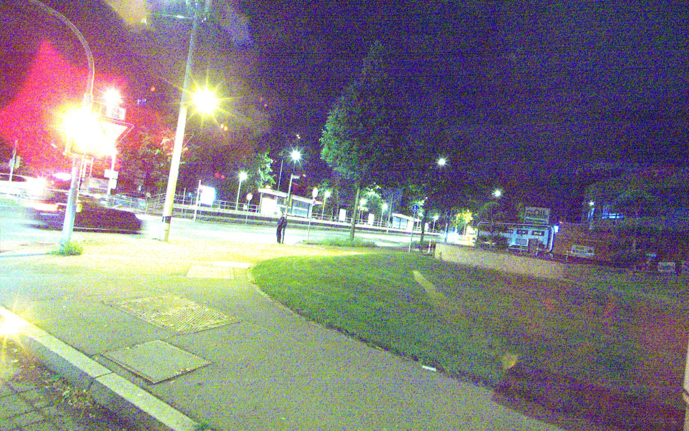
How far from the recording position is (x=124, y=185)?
74527mm

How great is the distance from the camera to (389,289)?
6.25m

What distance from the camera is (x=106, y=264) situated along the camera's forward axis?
294 inches

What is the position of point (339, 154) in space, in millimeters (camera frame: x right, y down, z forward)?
(-439, -4557, 23716)

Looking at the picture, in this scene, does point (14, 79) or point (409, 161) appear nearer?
point (409, 161)

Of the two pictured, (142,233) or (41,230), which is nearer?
(41,230)

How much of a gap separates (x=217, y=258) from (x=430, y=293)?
6511mm

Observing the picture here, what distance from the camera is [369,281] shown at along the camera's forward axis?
22.2ft

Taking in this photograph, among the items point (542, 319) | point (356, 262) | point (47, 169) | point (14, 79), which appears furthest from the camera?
point (47, 169)

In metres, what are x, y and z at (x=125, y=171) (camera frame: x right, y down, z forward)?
(-30.55, -7.12, 49.06)

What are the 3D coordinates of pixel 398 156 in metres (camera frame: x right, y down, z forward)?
(3.49, -4.40, 23.46)

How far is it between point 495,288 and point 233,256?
25.5ft

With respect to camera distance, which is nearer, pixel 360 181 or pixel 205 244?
pixel 205 244

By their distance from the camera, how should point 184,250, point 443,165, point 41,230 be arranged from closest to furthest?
point 184,250
point 41,230
point 443,165

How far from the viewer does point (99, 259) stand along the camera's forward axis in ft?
27.3

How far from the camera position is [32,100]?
41817 mm

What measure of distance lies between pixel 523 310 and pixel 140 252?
371 inches

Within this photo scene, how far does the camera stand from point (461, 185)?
3460 centimetres

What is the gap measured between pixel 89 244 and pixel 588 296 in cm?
1285

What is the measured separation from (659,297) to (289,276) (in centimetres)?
725

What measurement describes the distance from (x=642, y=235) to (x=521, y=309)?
8.48 metres

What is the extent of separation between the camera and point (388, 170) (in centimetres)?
2339

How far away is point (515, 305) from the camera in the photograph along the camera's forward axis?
557cm
